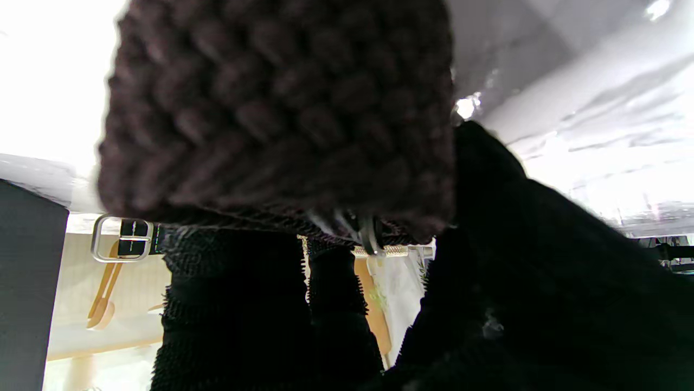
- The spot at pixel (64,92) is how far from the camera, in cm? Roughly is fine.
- That's 8 centimeters.
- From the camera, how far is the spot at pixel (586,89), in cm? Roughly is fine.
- Somewhere near 8 centimeters.
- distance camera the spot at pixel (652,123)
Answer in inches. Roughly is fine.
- It's 4 inches away.
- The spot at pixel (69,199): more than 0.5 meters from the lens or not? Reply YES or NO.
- NO.
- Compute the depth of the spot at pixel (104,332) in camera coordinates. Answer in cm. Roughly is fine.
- Estimated at 49 centimeters.
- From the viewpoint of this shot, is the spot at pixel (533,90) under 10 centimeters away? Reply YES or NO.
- YES.
